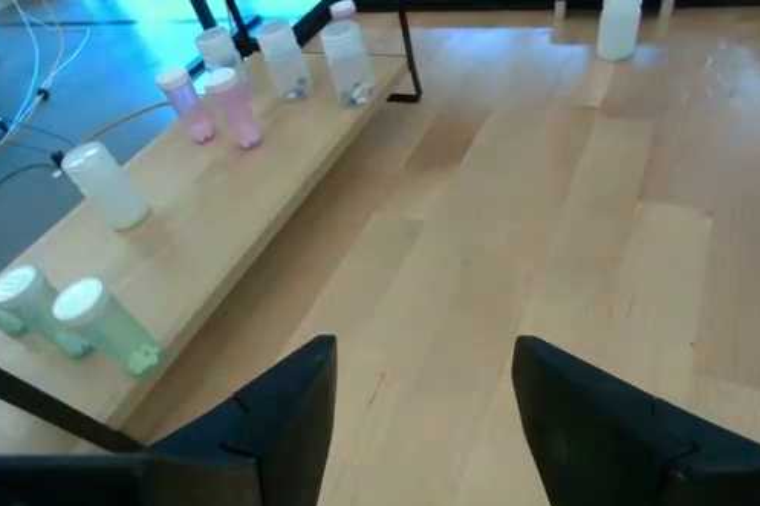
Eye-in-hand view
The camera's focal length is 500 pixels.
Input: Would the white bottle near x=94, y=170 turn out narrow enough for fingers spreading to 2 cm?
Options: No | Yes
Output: No
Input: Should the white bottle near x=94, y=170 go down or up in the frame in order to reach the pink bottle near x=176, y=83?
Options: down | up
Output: up
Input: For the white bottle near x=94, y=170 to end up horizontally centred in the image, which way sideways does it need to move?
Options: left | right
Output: right
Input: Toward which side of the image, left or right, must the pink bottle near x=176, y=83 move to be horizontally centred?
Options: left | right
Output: right
